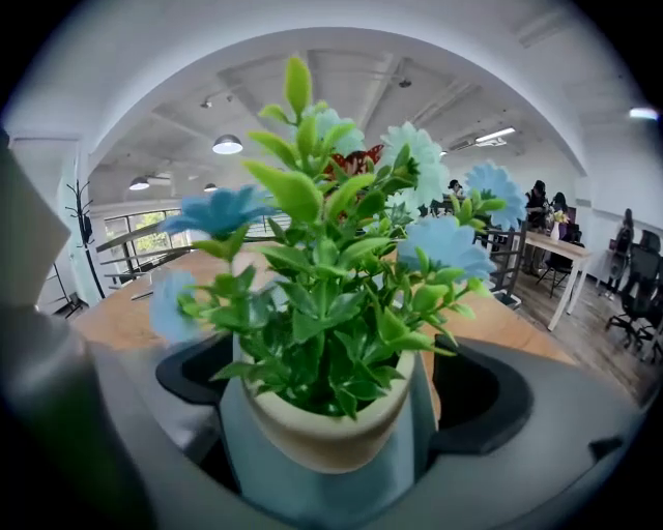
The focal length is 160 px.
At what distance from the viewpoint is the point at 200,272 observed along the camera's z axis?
0.402 meters
